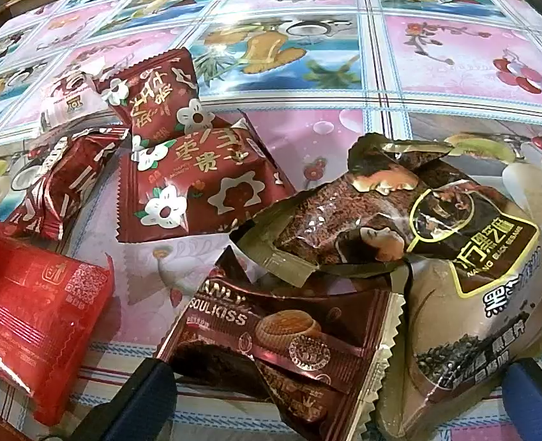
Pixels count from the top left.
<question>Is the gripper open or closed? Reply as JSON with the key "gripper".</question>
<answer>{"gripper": "open"}</answer>
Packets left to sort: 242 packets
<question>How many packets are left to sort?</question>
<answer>There are 242 packets left to sort.</answer>
<question>What's the distance from my viewpoint to the brown Soulkiss packet at (288, 341)? Roughly is fine. Use a full sentence.</question>
<answer>Along the camera's viewing axis, the brown Soulkiss packet at (288, 341) is 10 cm out.</answer>
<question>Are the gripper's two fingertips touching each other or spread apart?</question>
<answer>The two fingertips are spread apart.</answer>
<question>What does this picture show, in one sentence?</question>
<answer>Several wrapped snack packets in red, brown and dark packaging lie on a colourful patterned tablecloth.</answer>
